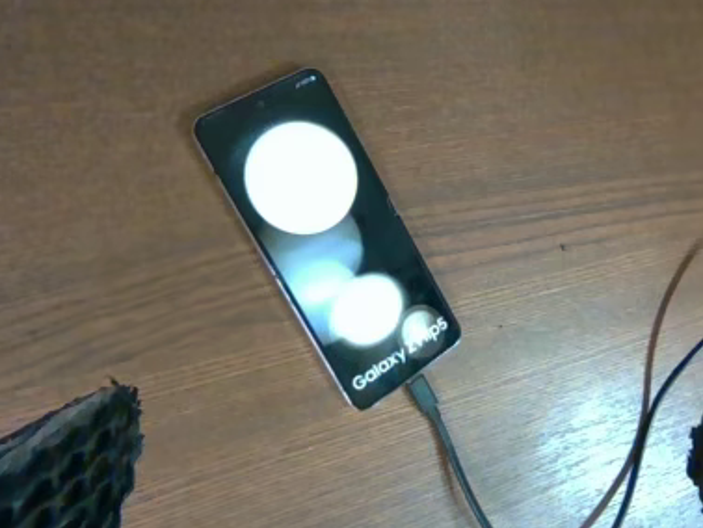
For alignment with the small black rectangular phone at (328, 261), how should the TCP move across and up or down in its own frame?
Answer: To line the gripper up with the small black rectangular phone at (328, 261) in its own frame, it should move 5.0 centimetres to the left and 8.2 centimetres down.
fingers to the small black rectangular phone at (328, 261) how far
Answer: The small black rectangular phone at (328, 261) is located 21.4 centimetres from the end effector's fingertips.
